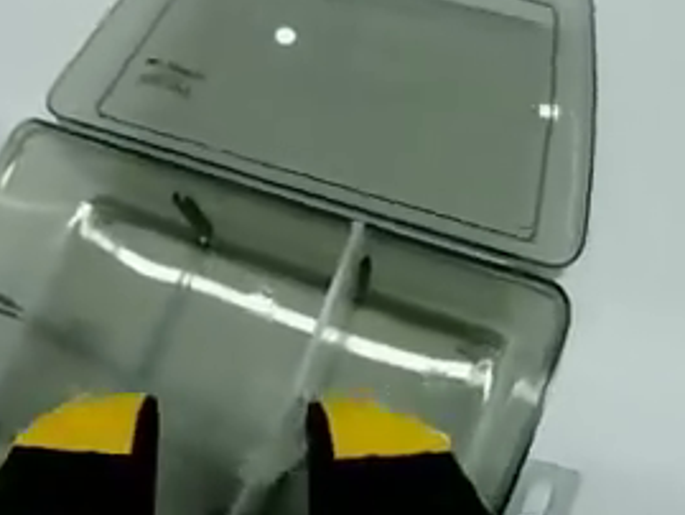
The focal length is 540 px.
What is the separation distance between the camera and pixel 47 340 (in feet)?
0.531

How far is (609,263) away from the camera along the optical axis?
0.162 meters

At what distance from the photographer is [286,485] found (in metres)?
0.146

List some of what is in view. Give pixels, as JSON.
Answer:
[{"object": "clear divider", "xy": [268, 455]}]

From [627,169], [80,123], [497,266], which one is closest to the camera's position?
[497,266]

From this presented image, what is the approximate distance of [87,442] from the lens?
0.256 feet

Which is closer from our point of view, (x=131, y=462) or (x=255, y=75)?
(x=131, y=462)

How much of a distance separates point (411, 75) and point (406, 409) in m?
0.099

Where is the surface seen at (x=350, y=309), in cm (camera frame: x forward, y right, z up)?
(16.1, 0.3, -1.6)

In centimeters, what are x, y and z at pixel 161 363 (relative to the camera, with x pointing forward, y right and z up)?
(15.9, -5.5, -3.4)

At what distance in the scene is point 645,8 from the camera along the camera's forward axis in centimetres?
19.1

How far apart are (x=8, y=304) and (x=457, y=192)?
0.473ft

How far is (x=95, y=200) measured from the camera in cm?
17.3

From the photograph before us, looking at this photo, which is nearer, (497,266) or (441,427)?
(497,266)

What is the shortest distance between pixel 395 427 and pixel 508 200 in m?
0.069

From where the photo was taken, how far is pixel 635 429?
0.146 m

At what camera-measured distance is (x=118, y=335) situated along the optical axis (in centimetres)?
16.2

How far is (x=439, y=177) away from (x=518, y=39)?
0.060 m
